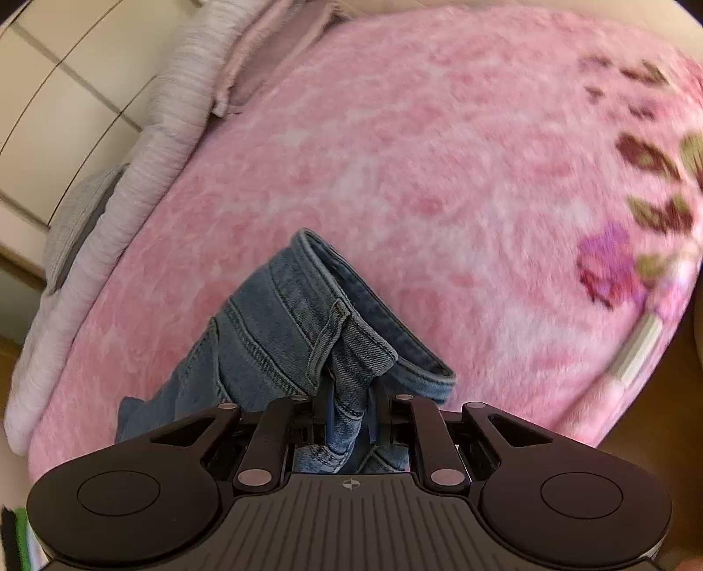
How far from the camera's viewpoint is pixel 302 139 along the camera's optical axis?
44.7 centimetres

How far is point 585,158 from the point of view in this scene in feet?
0.685

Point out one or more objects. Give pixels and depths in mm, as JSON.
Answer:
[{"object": "pink blanket", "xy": [418, 153], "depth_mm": 309}]

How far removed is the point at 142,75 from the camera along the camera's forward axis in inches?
50.31

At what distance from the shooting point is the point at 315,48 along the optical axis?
573 mm

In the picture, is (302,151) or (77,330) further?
(77,330)

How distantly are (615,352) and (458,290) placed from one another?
0.118m

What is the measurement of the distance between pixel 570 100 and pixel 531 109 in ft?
0.156

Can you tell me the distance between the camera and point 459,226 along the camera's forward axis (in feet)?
0.802

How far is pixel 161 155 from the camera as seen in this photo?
1.929 feet

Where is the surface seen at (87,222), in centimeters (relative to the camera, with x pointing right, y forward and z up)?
(-66.0, 58.9, 20.4)

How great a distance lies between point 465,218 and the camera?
24.5 centimetres

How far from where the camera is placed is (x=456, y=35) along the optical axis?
0.376 meters

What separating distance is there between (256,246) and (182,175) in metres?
0.472

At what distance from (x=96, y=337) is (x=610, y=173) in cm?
100.0

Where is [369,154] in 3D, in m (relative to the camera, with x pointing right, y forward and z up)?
(0.017, 0.349, 0.173)

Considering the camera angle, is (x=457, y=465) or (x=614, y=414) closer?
(x=457, y=465)

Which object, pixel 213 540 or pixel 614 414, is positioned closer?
pixel 213 540
